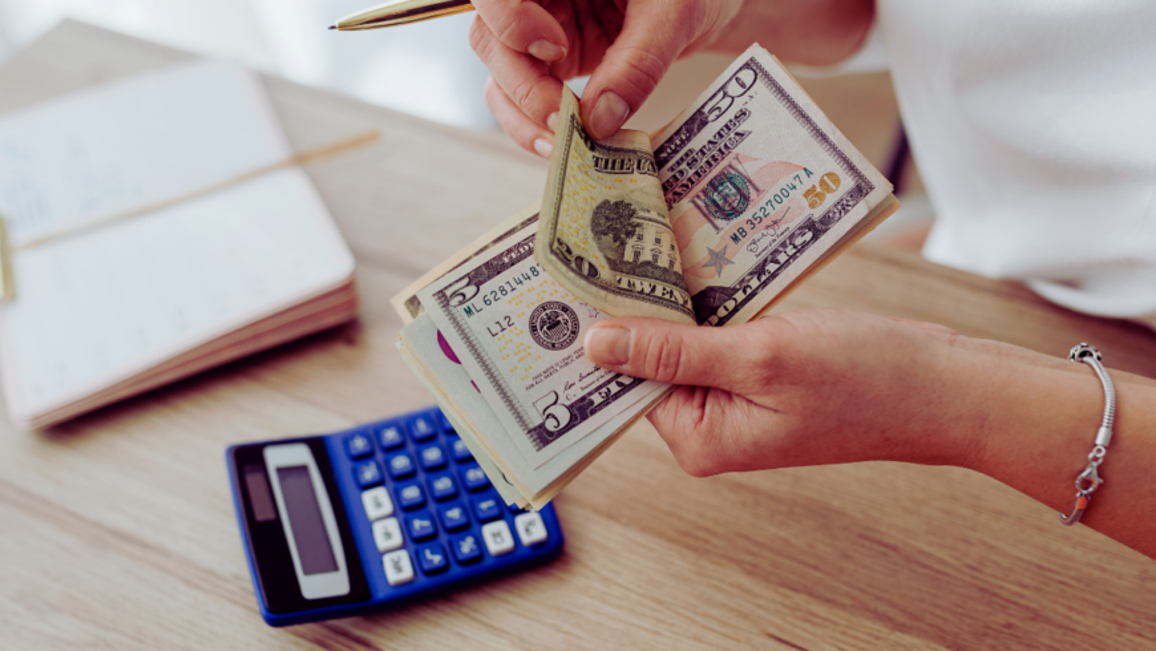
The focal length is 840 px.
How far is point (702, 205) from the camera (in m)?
0.333
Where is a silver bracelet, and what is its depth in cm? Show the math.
Location: (1102, 435)
Endpoints: (1078, 521), (1099, 351)
Size in the image = √((1099 − 1078)² + (521 − 351)²) = 171 px
Actual size ≈ 5.9 cm
Distance from the camera = focal length × actual size / size in the image = 840 × 5.9 / 171 = 29.0 cm
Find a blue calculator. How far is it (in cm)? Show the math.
Location: (375, 520)
Endpoints: (239, 520), (556, 517)
Size in the image = √((556 − 239)² + (520 − 517)²) = 317 px
Actual size ≈ 12.1 cm
Distance from the camera = focal length × actual size / size in the image = 840 × 12.1 / 317 = 32.1 cm
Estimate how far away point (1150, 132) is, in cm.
35.0
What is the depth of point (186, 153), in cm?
45.2
